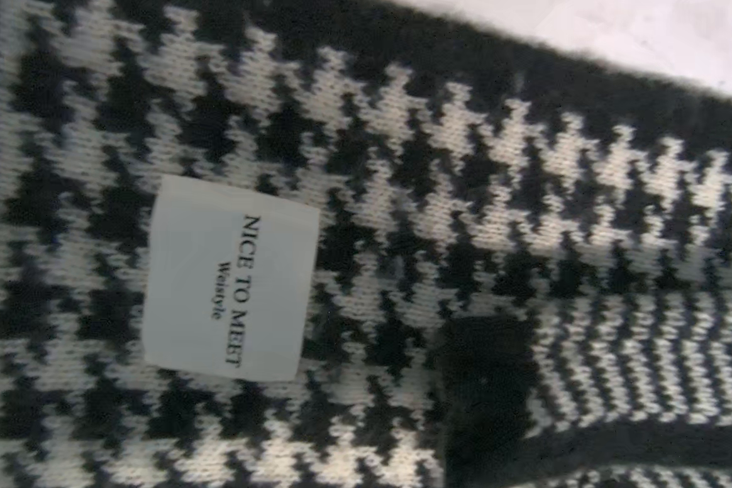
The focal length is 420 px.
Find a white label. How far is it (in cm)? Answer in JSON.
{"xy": [229, 239], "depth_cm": 11.3}
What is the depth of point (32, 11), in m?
0.10
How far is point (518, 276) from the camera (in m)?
0.13
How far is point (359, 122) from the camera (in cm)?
11.7
